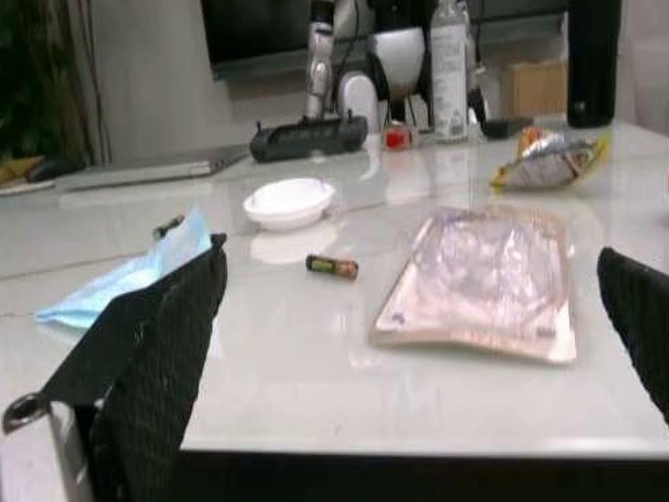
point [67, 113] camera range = 255.4 cm
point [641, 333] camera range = 9.5 cm
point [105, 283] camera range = 32.4 cm
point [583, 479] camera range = 15.0 cm
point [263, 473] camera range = 18.1 cm
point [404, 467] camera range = 16.5 cm
